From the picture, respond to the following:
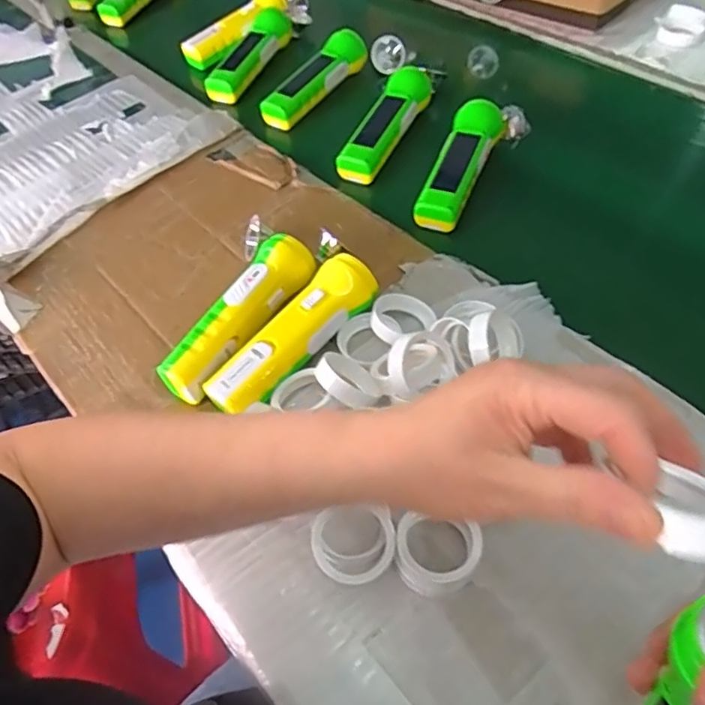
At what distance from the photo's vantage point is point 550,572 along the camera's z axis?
37.6 cm

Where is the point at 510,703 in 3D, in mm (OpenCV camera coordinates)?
(90, 200, 338)

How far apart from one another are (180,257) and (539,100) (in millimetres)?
510

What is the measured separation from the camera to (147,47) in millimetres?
940

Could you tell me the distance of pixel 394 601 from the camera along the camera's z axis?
1.230ft

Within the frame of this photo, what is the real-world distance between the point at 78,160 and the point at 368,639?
591mm

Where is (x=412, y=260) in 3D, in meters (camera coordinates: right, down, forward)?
(0.056, -0.085, 0.546)

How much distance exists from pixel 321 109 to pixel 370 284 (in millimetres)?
355

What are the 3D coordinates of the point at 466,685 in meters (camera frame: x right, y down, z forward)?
(0.066, 0.194, 0.345)

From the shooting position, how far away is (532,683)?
0.343m

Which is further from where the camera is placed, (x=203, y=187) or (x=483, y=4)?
(x=483, y=4)

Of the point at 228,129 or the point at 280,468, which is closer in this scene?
the point at 280,468

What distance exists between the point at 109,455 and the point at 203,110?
53.4 centimetres

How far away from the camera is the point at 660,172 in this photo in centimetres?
61.8

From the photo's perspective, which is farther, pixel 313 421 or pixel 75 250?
pixel 75 250

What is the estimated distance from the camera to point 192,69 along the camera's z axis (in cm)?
78.7

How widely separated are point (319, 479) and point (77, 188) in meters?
0.515

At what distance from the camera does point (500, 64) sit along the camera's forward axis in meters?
0.772

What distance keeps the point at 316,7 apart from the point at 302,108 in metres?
0.367

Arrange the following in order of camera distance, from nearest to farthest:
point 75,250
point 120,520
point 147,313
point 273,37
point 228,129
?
point 120,520
point 147,313
point 75,250
point 228,129
point 273,37

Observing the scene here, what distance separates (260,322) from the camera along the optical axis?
490 millimetres

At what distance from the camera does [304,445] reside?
274mm

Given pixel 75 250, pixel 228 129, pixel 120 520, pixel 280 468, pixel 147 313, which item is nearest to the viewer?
pixel 280 468
